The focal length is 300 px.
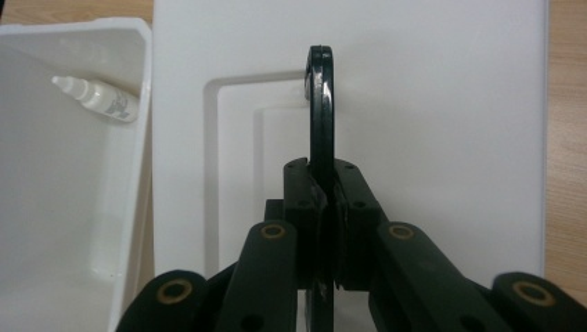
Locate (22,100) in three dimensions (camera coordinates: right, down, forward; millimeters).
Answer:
(-246, -60, 273)

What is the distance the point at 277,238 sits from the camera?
0.069m

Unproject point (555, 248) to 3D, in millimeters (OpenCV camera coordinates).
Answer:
(193, 61, 219)

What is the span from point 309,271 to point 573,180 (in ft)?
0.805

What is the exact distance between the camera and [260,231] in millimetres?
71

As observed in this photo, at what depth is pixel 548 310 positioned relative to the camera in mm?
51

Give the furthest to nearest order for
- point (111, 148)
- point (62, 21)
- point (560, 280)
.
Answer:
point (62, 21) → point (111, 148) → point (560, 280)

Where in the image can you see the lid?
[449,139]

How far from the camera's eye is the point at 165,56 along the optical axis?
0.173m

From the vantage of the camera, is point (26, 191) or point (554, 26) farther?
point (26, 191)

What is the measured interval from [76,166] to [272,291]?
35.3cm

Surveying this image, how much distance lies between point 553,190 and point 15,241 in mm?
462

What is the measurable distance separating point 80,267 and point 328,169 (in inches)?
14.38

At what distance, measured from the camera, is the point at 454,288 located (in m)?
0.053

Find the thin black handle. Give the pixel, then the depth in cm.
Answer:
[319,104], 9.1 cm

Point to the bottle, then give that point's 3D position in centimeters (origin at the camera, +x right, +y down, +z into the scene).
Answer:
[97,97], at (-19.5, -6.8, 29.8)

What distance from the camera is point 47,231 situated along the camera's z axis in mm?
304

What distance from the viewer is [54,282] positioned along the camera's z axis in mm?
311

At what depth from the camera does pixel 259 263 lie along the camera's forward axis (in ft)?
0.198

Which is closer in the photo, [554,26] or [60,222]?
[554,26]
